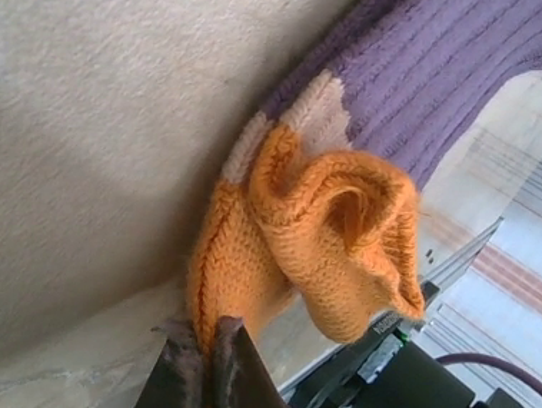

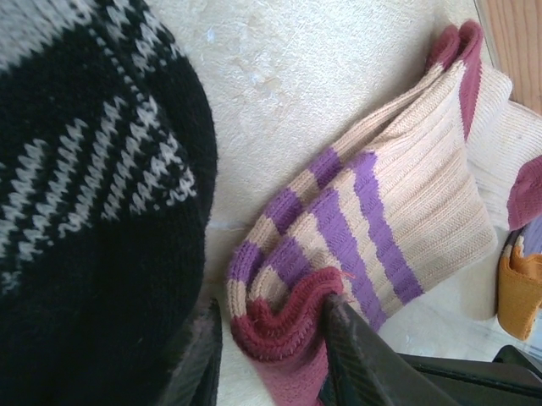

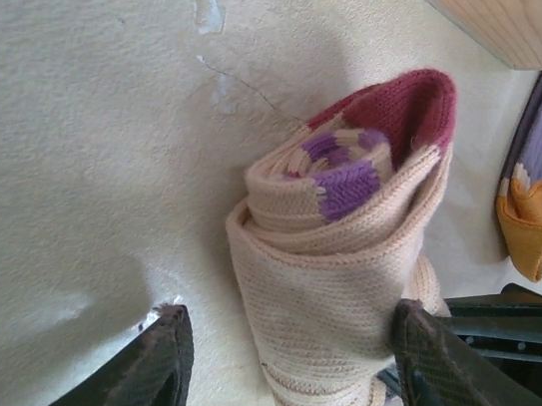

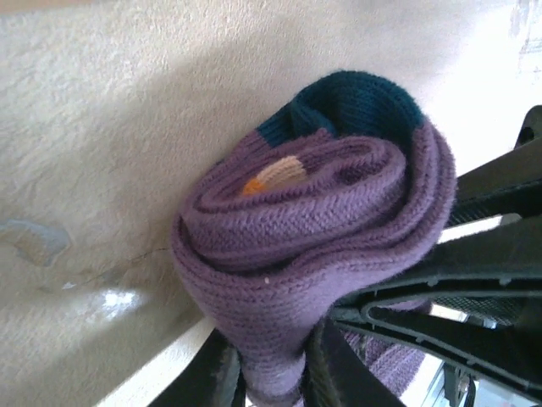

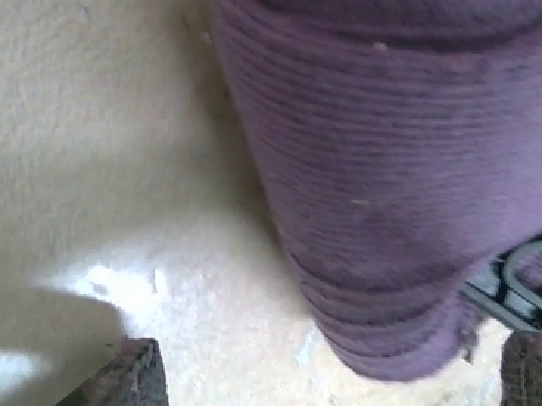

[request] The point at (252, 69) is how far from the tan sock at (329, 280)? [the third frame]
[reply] 2.5 inches
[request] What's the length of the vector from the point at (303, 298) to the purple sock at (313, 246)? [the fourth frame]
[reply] 0.4 inches
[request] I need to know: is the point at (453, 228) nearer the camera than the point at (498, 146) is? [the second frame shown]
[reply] Yes
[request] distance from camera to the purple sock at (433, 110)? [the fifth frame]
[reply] 2.8 inches
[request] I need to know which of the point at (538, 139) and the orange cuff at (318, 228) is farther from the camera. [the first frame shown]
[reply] The point at (538, 139)
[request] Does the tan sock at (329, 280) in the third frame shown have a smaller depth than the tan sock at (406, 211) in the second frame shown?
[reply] Yes
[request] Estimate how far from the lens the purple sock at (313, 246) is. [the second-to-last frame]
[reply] 2.6 inches
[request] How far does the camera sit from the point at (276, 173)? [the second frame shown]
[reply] 4.1 inches
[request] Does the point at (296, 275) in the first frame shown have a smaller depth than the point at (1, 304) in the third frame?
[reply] No
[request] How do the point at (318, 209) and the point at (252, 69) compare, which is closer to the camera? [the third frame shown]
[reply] The point at (318, 209)
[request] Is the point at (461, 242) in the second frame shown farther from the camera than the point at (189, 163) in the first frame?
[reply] Yes
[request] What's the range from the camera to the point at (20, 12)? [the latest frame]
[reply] 3.0 inches
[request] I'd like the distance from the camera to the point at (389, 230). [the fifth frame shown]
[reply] 3.5 inches
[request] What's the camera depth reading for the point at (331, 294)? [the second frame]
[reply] 3.7 inches
